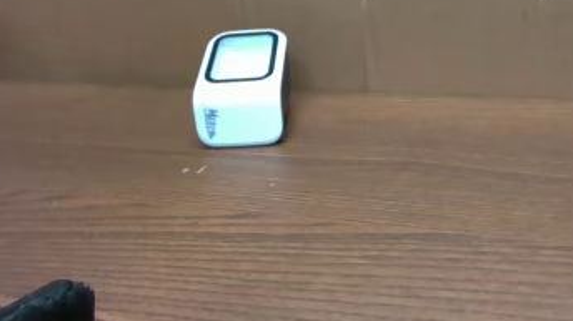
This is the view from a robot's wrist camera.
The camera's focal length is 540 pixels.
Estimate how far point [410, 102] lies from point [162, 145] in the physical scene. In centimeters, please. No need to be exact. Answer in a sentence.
The estimated distance from point [410, 102] to point [162, 145] is 28cm.
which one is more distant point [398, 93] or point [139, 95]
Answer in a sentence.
When point [398, 93] and point [139, 95] are compared by camera distance, the farther is point [139, 95].
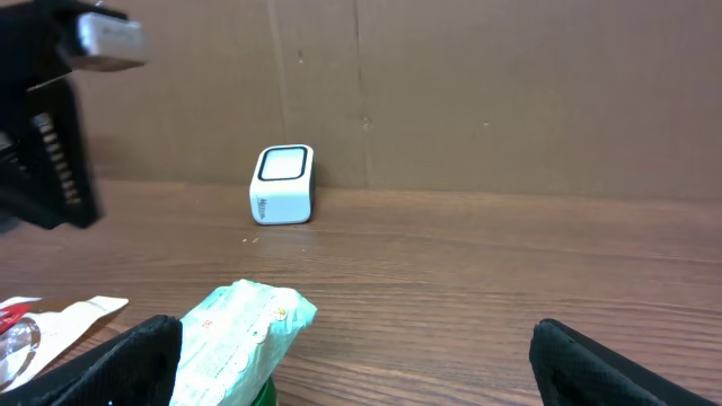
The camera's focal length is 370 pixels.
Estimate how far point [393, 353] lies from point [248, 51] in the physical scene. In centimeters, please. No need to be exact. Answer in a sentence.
The estimated distance from point [393, 353] to point [248, 51] is 53cm.
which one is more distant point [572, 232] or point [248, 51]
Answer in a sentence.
When point [572, 232] and point [248, 51] are compared by camera distance, the farther is point [248, 51].
